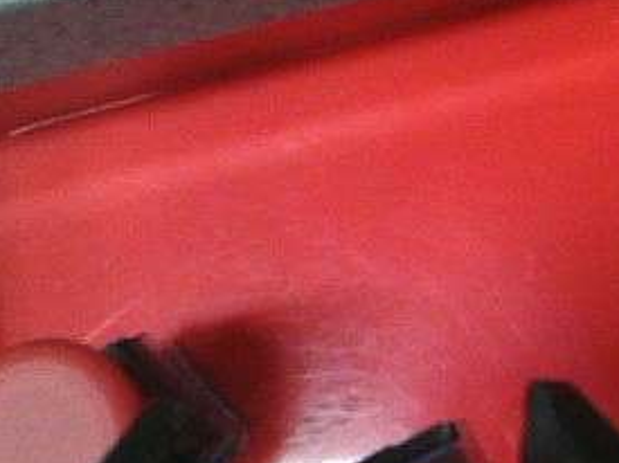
(1) Given 100 mm, is point column 365, row 376 nearer the camera than that?
a) No
b) Yes
Solution: a
(2) Report the depth value at point column 172, row 264.
a) 146 mm
b) 278 mm
c) 77 mm
d) 529 mm
Solution: b
(3) please estimate depth for point column 599, row 10
a) 272 mm
b) 133 mm
c) 64 mm
d) 31 mm
Solution: a
(4) Order point column 212, row 82 and point column 151, row 425 by distance to the camera: which is closest?
a) point column 151, row 425
b) point column 212, row 82
Solution: a
